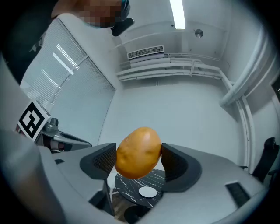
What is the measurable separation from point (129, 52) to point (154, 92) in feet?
4.863

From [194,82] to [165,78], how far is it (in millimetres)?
858

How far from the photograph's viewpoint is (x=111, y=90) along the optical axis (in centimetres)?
164.9

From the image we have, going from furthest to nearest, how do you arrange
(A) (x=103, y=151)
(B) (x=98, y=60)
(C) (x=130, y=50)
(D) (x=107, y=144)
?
(C) (x=130, y=50) > (B) (x=98, y=60) > (D) (x=107, y=144) > (A) (x=103, y=151)

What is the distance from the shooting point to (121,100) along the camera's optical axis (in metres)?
1.914

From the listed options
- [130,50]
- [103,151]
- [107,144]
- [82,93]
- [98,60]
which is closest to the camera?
[103,151]

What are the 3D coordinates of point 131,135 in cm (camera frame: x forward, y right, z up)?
(10.8, -1.5, -4.1)

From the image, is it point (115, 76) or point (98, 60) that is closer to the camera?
point (98, 60)

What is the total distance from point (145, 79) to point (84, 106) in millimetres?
1838

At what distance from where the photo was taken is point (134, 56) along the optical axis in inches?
52.12

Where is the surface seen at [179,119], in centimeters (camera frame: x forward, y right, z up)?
(121.4, 79.5, -17.4)

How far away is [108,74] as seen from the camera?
1.489 metres

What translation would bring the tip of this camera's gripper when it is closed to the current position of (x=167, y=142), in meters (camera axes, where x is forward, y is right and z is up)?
(0.997, 0.517, -0.527)

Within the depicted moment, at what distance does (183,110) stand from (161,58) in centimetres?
129.4

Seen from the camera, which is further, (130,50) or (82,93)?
(130,50)

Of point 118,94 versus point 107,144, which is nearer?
point 107,144

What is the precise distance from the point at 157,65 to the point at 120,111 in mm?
1500

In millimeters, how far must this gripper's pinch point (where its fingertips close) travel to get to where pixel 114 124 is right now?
1643

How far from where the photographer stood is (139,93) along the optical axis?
1.836 metres

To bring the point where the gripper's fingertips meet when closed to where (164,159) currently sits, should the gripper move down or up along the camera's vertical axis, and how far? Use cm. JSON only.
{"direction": "down", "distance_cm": 2.8}

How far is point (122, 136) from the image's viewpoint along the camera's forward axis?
4.598 ft

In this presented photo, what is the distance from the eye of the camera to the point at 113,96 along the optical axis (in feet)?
5.625

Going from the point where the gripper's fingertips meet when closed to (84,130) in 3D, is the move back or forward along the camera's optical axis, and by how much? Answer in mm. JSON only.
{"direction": "forward", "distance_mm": 865}

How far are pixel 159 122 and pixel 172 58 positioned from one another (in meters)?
1.605

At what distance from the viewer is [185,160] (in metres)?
0.049

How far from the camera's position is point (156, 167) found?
91.9 centimetres

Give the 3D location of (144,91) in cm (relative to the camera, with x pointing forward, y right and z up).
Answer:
(180.5, 13.6, 54.4)
